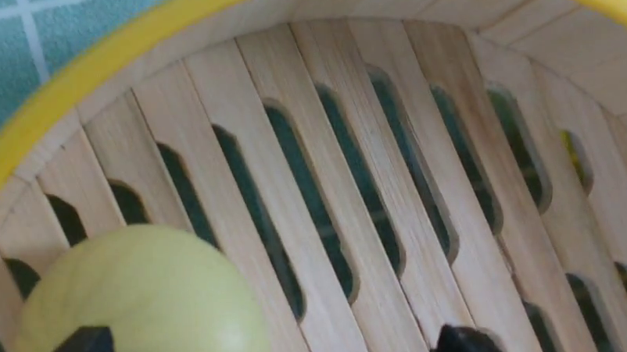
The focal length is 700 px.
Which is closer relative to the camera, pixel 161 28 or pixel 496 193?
pixel 161 28

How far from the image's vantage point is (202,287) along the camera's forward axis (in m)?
0.132

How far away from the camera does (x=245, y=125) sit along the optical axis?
0.173m

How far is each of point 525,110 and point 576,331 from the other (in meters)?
0.060

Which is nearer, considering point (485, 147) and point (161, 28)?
point (161, 28)

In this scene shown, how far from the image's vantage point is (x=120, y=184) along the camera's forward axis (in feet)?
0.541

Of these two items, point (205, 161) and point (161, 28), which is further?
point (205, 161)

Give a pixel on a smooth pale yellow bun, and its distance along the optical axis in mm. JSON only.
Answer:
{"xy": [151, 324], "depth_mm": 126}

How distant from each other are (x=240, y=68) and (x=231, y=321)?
0.222 ft

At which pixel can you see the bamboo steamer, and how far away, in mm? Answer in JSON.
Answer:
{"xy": [1, 137], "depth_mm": 133}

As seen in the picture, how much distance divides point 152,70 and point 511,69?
9.4 centimetres

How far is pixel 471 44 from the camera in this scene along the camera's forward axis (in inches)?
7.51

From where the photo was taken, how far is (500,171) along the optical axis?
0.193m

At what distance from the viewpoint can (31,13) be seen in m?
0.186

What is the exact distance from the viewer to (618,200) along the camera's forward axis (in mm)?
198

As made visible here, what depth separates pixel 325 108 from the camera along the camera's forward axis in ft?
0.605

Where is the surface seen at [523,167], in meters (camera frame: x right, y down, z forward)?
(0.057, -0.002, 0.198)

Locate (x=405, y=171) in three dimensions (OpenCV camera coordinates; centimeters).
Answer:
(2.4, -0.1, 18.5)
